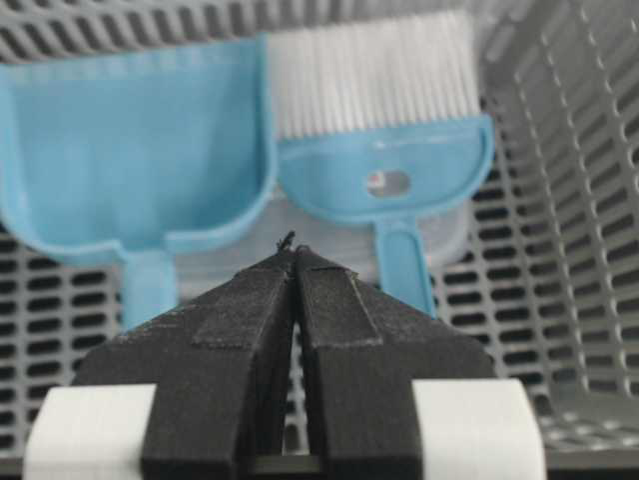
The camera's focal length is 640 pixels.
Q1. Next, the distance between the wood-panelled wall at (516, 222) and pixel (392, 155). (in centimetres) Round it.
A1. not found

